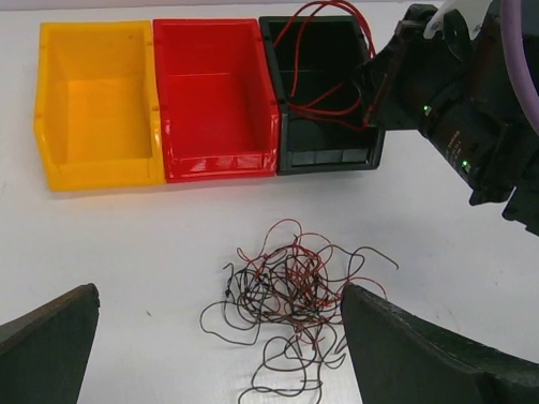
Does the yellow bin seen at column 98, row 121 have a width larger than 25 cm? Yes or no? no
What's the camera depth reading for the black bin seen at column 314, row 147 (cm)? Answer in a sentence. Looking through the camera, the black bin seen at column 314, row 147 is about 47.7 cm away.
